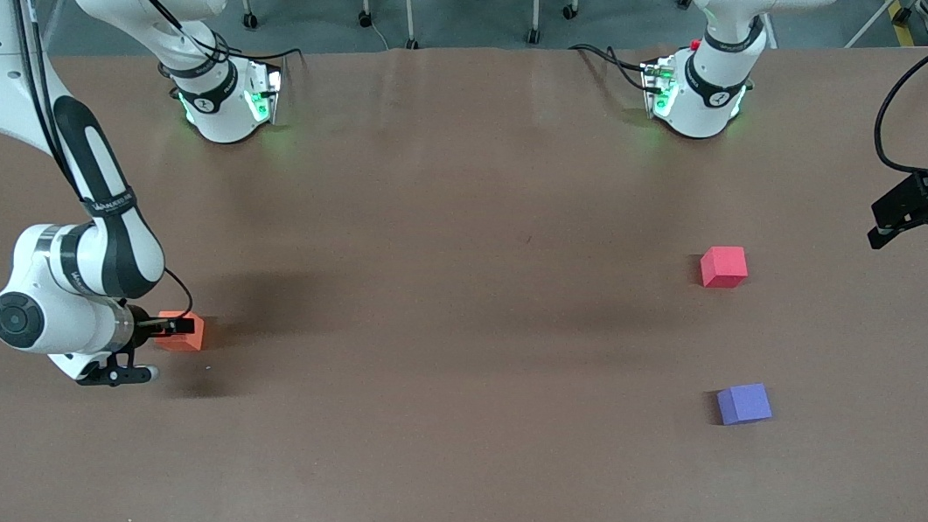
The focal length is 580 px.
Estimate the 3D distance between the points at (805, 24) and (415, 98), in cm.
206.1
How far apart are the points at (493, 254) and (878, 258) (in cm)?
78.3
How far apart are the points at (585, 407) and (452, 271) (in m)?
0.373
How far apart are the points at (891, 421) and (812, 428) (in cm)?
14.7
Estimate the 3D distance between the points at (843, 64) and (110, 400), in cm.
175.0
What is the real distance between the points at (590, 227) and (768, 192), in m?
0.394
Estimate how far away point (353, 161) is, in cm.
127.2
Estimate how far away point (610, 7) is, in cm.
248.1
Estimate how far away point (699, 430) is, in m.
1.051
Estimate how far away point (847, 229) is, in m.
1.199
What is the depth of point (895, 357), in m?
1.095
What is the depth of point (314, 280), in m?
1.172
